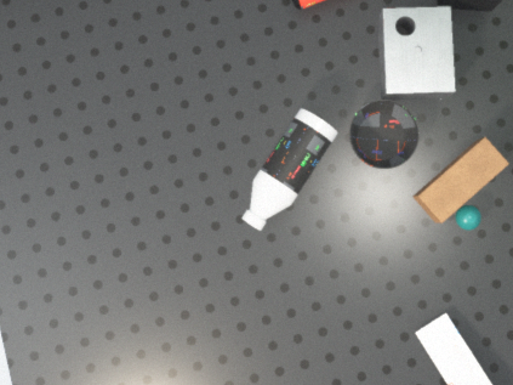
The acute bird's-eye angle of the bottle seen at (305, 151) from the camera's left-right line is 57 deg.
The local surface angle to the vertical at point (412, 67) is 90 deg.
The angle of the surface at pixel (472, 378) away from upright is 81 deg.
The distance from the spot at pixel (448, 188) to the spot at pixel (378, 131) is 0.123 m.
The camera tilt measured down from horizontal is 87 deg.
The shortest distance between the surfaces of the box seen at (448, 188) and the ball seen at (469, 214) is 0.005 m.
